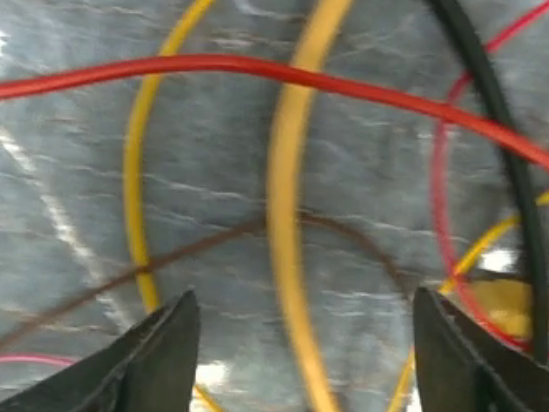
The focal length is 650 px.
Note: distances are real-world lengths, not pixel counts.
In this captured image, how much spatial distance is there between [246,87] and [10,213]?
57mm

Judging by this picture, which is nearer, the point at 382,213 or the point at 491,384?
the point at 491,384

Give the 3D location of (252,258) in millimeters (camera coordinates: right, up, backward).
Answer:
(-5, -12, -153)

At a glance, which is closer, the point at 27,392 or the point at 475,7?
the point at 27,392

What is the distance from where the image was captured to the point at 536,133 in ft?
0.52

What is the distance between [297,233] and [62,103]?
2.31 inches

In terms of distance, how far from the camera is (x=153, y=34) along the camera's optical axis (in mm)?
138

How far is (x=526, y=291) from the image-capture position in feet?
0.52

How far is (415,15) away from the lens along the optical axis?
147 millimetres

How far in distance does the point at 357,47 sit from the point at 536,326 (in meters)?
0.08

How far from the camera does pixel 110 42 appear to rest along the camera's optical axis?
0.14 m

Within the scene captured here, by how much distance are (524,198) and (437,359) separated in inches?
1.96

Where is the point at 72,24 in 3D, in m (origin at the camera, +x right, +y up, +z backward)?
(-0.041, 0.037, -0.135)

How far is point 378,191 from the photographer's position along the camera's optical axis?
15.5 cm

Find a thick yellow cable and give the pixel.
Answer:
[286,210]

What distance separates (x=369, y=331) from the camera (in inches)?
6.39

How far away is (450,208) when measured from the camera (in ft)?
0.52

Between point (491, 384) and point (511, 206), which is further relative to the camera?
point (511, 206)
